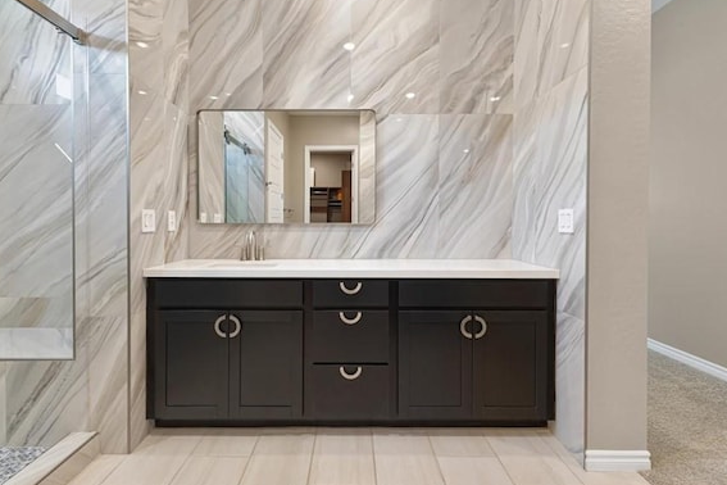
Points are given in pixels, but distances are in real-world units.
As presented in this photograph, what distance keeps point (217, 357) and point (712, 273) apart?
11.9 ft

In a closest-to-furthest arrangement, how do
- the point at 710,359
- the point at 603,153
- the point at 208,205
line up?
the point at 603,153 < the point at 208,205 < the point at 710,359

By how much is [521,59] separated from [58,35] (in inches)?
101

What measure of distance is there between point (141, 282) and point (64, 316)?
0.39m

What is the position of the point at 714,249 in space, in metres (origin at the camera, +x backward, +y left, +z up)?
(-3.67, -2.64, -0.05)

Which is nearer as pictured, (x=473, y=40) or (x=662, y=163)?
(x=473, y=40)

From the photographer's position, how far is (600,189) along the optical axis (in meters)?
2.19

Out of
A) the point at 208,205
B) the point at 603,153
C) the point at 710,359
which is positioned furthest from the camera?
the point at 710,359

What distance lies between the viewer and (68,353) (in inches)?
90.3

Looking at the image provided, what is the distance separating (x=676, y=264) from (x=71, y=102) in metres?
4.52

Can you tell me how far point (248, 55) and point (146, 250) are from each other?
4.76ft

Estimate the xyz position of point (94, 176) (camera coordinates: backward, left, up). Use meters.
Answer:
(-2.27, 1.32, 0.32)

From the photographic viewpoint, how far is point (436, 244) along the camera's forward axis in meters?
3.15

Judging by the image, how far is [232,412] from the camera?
249 cm

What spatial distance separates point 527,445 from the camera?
2.46m

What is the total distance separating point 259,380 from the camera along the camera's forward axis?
2.50m

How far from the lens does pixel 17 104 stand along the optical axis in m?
2.39

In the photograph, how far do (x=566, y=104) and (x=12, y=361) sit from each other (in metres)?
3.03

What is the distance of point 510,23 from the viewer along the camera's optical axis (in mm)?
3082

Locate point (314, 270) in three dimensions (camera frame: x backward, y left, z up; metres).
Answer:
(-2.47, 0.26, -0.14)

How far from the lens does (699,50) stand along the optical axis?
3.78m

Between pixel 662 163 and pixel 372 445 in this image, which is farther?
pixel 662 163
